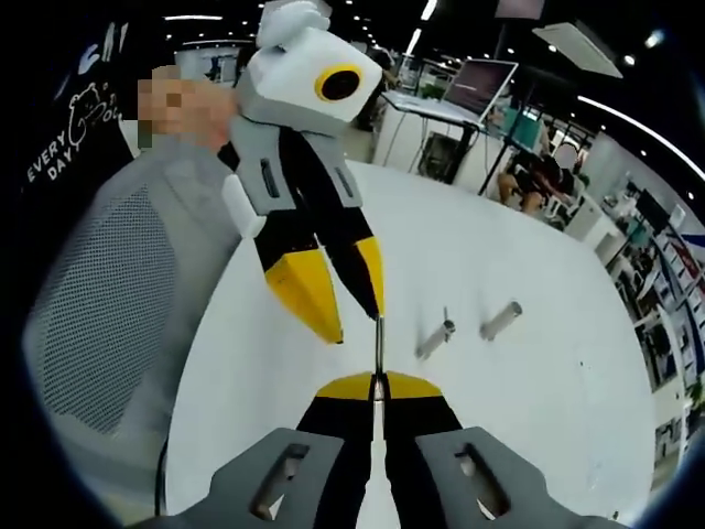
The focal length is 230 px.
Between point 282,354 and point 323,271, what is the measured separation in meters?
0.14

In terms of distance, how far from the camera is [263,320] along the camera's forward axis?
0.737 ft

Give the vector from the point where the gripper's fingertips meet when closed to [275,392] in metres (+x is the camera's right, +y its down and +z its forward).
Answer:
(-0.087, 0.051, 0.054)

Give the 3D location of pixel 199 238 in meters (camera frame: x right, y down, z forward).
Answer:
(-0.228, -0.041, 0.258)

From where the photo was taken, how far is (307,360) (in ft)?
0.68

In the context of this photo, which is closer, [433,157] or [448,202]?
[448,202]

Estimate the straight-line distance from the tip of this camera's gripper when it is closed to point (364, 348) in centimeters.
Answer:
10.7

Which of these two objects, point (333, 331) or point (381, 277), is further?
point (381, 277)

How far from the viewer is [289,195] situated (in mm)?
107

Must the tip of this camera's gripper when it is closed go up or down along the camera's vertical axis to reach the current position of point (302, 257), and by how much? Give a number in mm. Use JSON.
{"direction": "up", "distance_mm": 67}

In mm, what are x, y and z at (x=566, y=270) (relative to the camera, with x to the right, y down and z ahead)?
(527, 4, 449)

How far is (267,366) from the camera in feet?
0.64

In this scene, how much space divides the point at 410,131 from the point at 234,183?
2.04 metres

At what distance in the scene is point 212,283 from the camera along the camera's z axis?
271mm

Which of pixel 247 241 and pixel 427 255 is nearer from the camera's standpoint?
pixel 247 241

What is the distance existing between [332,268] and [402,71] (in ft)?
15.45

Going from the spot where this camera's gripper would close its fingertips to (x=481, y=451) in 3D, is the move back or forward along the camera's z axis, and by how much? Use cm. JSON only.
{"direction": "back", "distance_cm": 8.3}

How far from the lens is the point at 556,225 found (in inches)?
94.17

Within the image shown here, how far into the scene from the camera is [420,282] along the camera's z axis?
1.008ft

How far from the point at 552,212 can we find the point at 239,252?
2.58 meters

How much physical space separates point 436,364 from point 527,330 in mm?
180

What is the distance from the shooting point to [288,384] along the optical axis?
188 mm

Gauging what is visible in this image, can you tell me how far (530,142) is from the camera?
47.36 inches

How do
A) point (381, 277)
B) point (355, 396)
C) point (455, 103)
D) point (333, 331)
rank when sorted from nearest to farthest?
point (355, 396)
point (333, 331)
point (381, 277)
point (455, 103)

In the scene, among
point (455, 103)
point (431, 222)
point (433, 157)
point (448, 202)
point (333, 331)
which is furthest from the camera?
point (433, 157)

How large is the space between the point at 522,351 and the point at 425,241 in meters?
0.23

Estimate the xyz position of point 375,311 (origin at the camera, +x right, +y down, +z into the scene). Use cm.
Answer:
(0.5, 2.4, 13.0)
